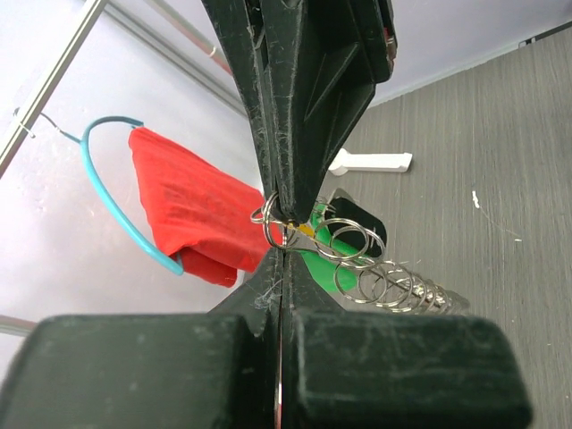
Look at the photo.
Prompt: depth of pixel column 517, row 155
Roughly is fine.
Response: About 52 centimeters.

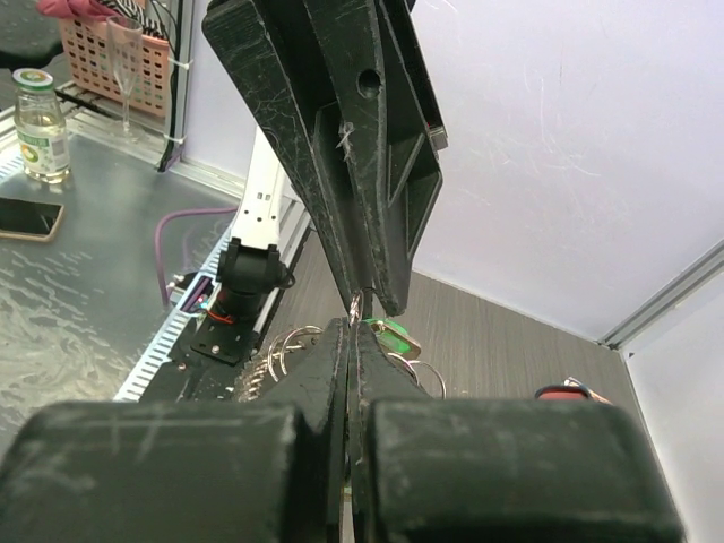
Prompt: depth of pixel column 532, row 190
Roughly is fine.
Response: About 80 centimeters.

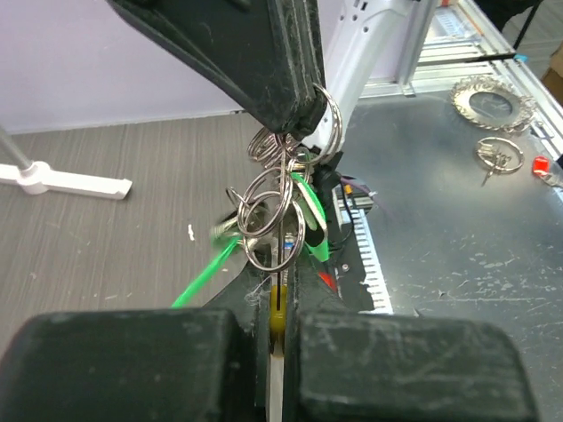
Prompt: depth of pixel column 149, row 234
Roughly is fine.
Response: About 57 centimeters.

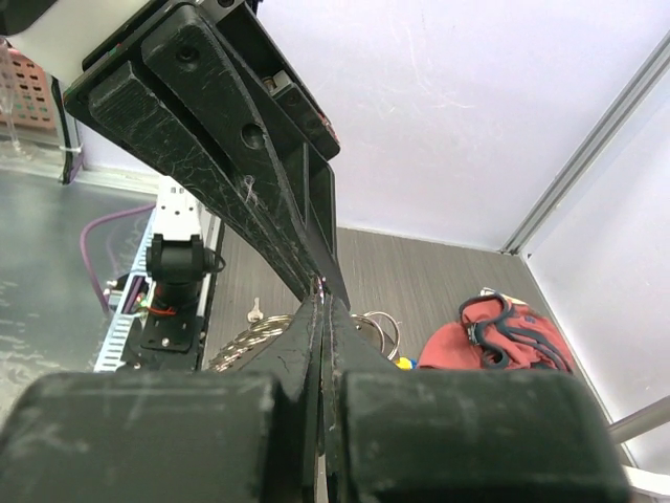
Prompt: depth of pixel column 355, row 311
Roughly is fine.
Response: About 74 centimeters.

